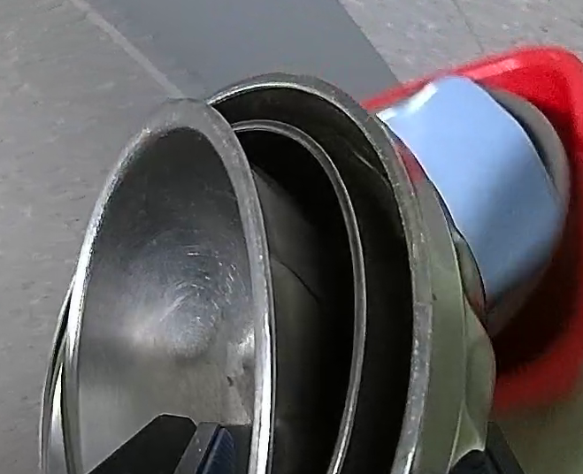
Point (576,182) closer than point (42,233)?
Yes.
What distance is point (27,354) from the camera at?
Roughly 152 cm from the viewpoint.
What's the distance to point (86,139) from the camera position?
I'd say 160 cm.
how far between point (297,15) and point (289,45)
Around 14 cm.
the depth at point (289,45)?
Close to 132 cm.
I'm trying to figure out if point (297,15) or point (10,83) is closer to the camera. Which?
Point (297,15), by the look of it.
